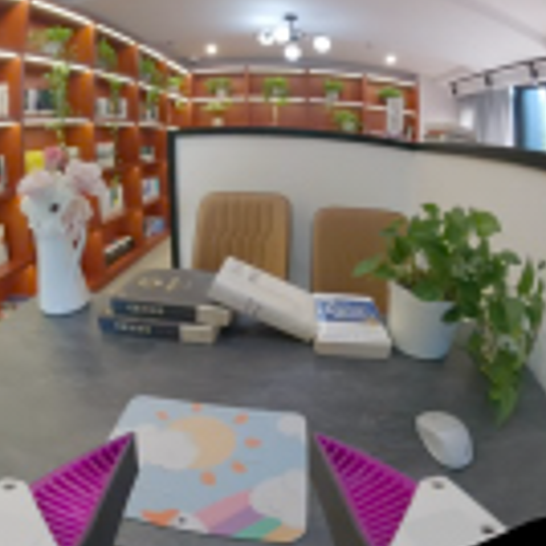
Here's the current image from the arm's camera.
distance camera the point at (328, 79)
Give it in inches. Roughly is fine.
169 inches
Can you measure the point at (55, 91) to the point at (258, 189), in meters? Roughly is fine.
1.67 meters
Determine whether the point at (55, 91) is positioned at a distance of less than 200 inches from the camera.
yes
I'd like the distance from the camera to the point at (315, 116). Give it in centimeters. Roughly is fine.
448 centimeters
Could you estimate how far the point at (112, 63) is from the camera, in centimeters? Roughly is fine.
242 centimeters
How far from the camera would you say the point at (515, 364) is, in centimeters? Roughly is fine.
47 centimeters
